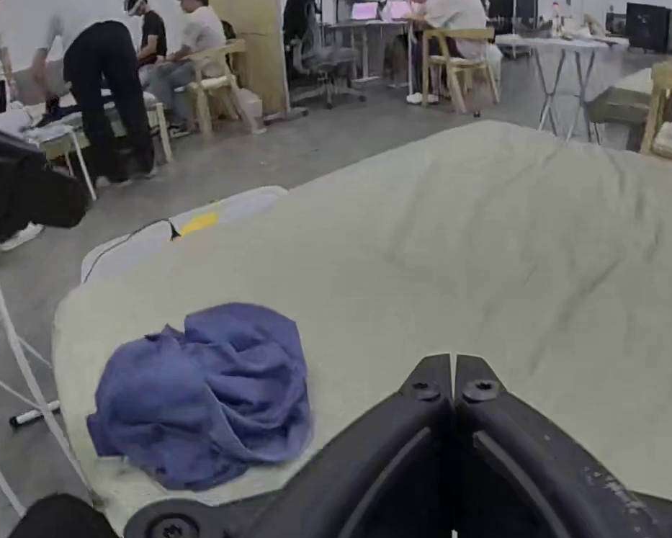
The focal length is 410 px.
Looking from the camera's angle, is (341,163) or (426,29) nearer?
(341,163)

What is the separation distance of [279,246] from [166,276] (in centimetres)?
18.2

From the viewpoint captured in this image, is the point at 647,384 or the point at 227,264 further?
the point at 227,264

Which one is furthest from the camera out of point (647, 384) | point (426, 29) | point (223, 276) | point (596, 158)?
point (426, 29)

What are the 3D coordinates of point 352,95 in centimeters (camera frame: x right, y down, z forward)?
(10.4, -161.9, 364.1)

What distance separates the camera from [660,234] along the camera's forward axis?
484 mm

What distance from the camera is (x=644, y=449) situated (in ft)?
0.855

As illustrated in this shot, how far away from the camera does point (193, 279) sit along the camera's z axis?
58.8 cm

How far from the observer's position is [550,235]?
541 millimetres

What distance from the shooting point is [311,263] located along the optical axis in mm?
583

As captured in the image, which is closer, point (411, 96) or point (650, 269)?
point (650, 269)

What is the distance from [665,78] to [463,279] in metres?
0.904

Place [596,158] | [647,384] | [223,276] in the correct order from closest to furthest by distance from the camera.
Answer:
[647,384] < [223,276] < [596,158]

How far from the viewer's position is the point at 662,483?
0.231 metres

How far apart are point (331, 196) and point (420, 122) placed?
233.6 cm

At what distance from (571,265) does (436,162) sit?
1.398ft

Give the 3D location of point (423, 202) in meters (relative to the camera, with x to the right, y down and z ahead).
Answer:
(0.150, -0.114, 0.684)

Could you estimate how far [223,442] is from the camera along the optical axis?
312 mm

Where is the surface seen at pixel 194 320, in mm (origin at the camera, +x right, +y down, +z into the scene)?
(-138, 53, 392)

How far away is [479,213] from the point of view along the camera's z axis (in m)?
0.624

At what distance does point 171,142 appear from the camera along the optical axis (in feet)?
9.998

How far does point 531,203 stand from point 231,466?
58.6 cm

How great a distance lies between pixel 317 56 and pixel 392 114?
0.907 m
